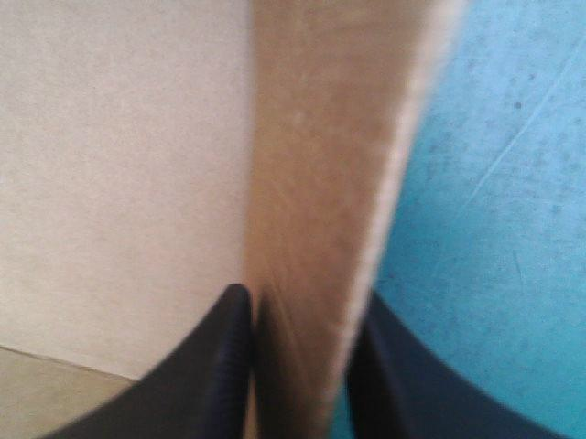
Quick one: depth of the spot at x=250, y=330?
10.9cm
distance from camera to the spot at x=545, y=161?
15.3cm
Estimate the real-world distance between the spot at x=129, y=32 and the spot at x=248, y=89.
5.0cm
Given the spot at x=248, y=89 and the spot at x=221, y=394, return the one farther from the camera.
The spot at x=248, y=89
Which is further into the scene, the spot at x=129, y=32 or the spot at x=554, y=47?
The spot at x=129, y=32
Find the depth of the spot at x=260, y=112.
16.2cm
How far would I have to move to get from the spot at x=250, y=330 to the spot at x=554, y=47 in a straight line?
13.0cm
